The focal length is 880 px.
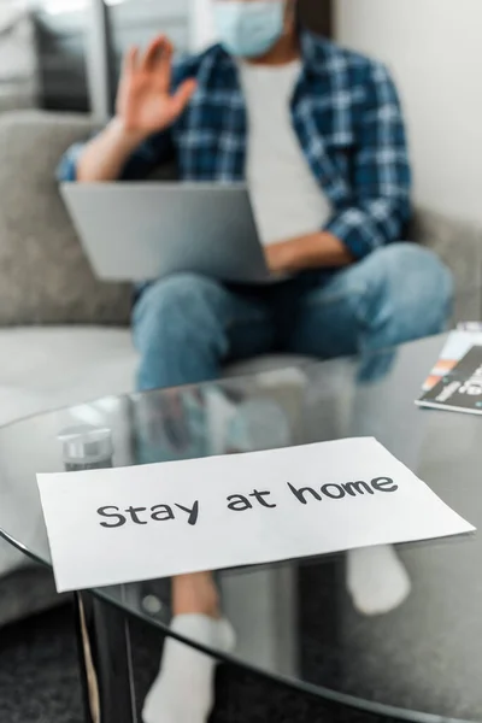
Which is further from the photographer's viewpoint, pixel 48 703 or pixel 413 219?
pixel 413 219

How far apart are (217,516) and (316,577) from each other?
0.28 feet

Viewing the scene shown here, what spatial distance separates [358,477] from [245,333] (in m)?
0.77

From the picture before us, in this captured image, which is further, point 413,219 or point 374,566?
point 413,219

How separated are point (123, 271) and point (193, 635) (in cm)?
90

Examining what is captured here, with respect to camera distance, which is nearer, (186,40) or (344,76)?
(344,76)

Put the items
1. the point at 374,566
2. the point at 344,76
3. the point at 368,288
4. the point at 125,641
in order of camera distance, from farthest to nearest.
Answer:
the point at 344,76, the point at 368,288, the point at 125,641, the point at 374,566

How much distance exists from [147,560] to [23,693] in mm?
678

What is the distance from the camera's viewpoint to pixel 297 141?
159cm

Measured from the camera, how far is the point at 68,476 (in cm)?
69

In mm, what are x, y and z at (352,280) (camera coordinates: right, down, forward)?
(174, -127, 1370)

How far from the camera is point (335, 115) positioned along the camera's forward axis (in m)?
1.58

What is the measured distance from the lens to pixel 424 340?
112 cm

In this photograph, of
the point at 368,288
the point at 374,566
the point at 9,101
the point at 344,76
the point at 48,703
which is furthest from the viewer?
the point at 9,101

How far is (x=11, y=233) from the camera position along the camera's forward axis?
1.58 m

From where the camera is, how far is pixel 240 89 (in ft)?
5.18

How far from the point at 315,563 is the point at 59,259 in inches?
45.0

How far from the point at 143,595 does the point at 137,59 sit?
108cm

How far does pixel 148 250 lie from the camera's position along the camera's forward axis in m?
1.28

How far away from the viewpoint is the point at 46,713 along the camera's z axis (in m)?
1.07

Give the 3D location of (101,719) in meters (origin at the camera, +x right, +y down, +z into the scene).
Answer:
(-0.11, 0.29, 0.71)

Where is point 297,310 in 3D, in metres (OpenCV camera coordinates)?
(0.09, -0.09, 1.47)

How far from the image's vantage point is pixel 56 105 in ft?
7.61
